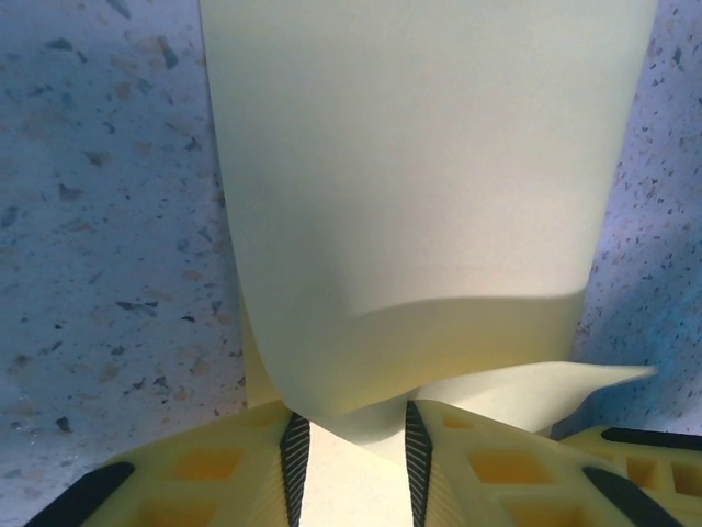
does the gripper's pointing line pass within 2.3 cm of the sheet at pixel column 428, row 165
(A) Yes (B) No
(B)
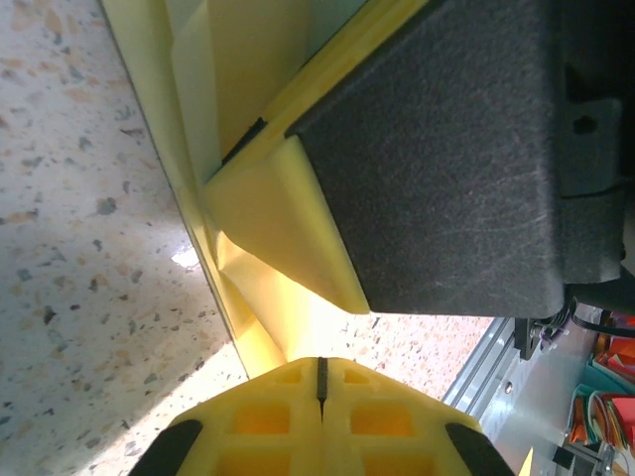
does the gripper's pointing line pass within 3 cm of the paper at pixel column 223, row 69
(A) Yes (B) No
(B)
